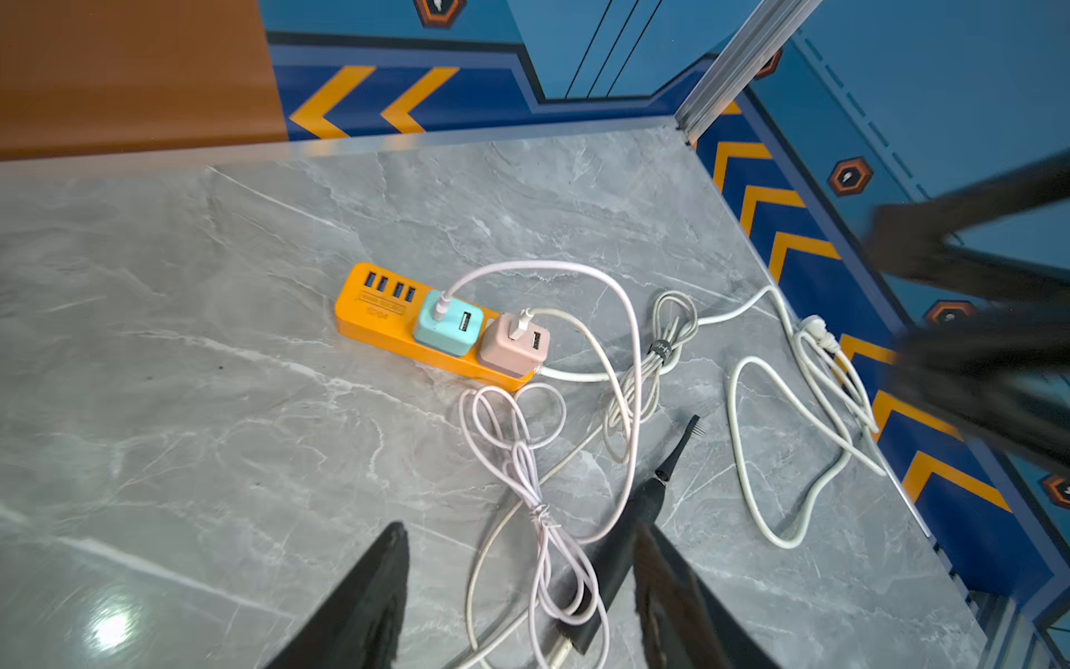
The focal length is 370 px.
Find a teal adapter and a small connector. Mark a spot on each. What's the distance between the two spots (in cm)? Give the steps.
Teal adapter: pixel (451, 335), depth ≈ 24.9 cm
Small connector: pixel (510, 354), depth ≈ 26.3 cm
Gap in the image plane ≈ 4.1 cm
Depth gap = 26.3 − 24.9 = 1.4 cm
Total distance = √(gap in the image plane² + depth gap²) = √(4.1² + 1.4²) = 4.3 cm
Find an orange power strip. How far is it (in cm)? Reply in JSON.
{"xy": [377, 308], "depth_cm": 28.2}
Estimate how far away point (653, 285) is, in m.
0.439
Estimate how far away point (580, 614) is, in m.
0.270
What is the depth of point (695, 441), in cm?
38.0
